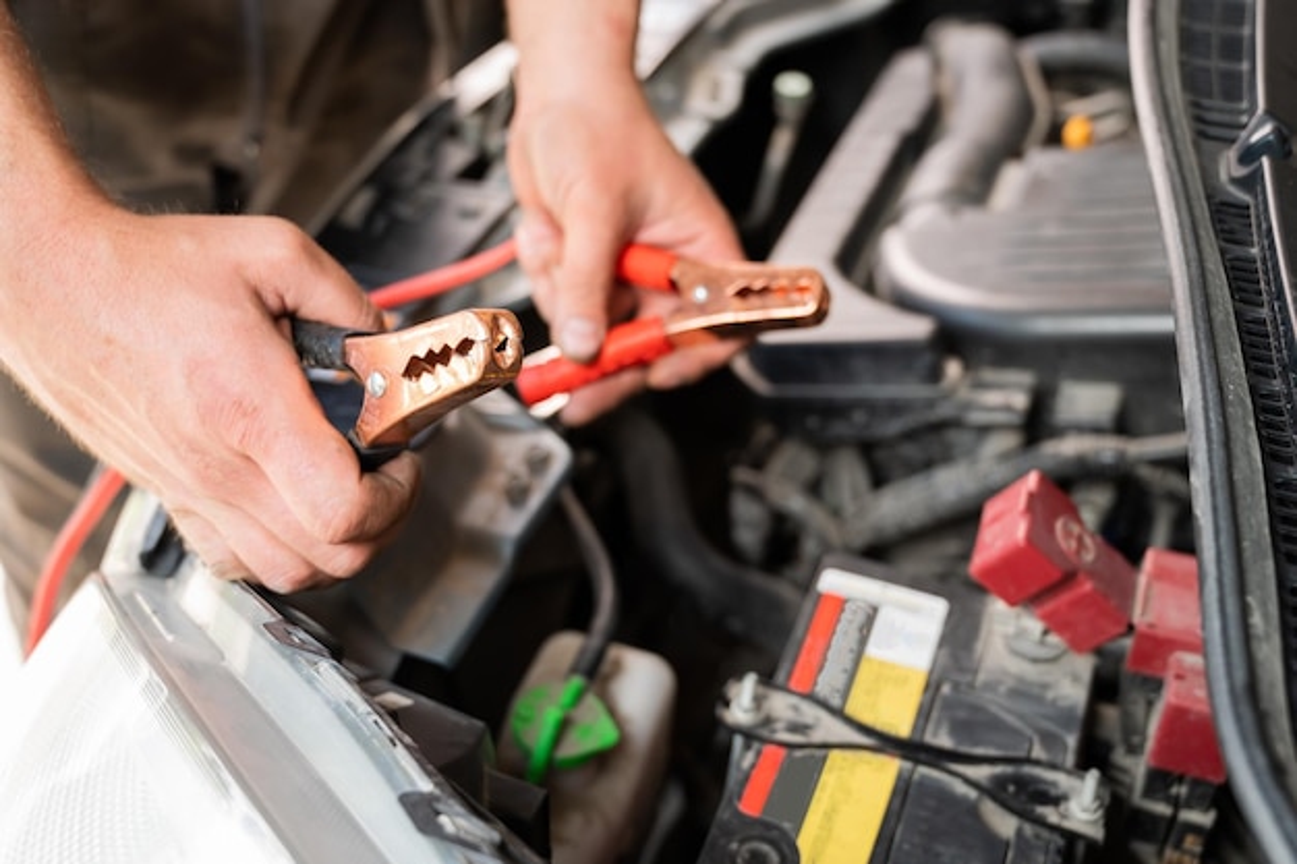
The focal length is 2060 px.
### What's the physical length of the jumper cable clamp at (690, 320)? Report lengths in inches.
Estimated 6.1 inches.

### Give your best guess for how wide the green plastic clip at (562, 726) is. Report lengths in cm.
About 4.5 centimetres.

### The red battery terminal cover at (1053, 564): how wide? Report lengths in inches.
About 1.9 inches.

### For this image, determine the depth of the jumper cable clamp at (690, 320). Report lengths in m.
The camera is 0.984 metres from the jumper cable clamp at (690, 320).

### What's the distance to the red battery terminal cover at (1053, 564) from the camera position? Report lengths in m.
It's about 0.899 metres away.

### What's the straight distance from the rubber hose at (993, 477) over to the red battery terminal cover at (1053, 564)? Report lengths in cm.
Approximately 18.2 centimetres.

